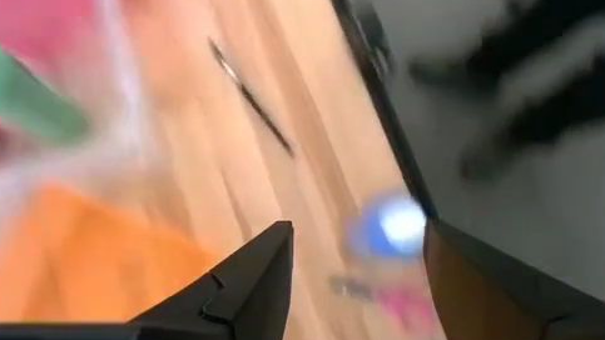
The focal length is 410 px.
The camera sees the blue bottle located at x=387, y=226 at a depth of 42 centimeters.
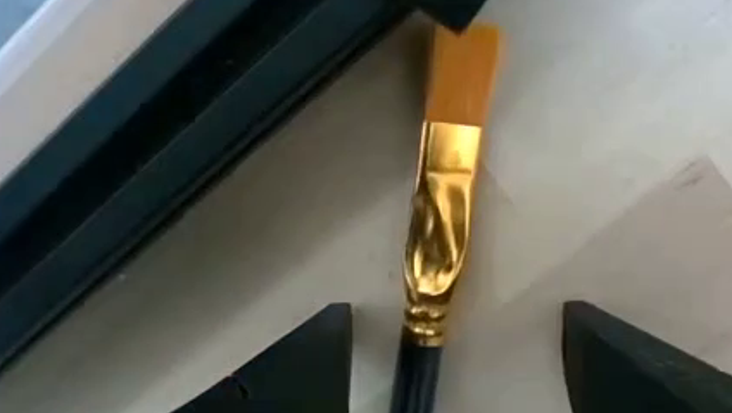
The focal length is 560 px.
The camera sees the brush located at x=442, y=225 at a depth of 10 centimeters.
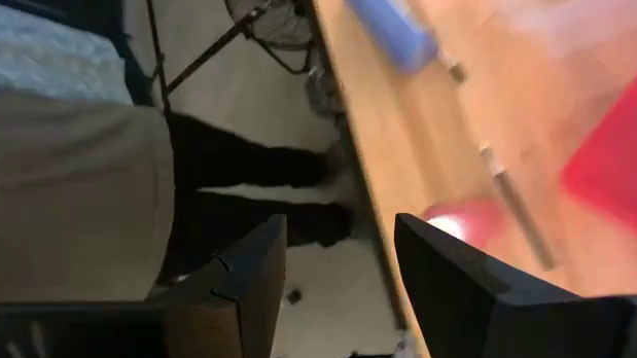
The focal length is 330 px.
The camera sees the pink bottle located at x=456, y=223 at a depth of 25 centimeters.
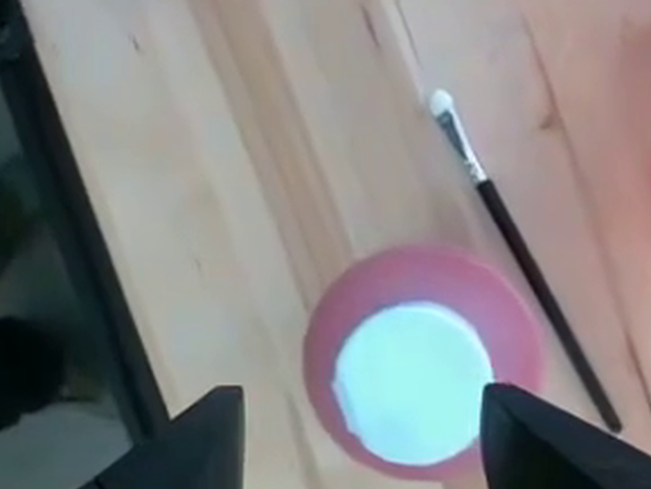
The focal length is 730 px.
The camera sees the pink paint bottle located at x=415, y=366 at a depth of 13 centimeters.
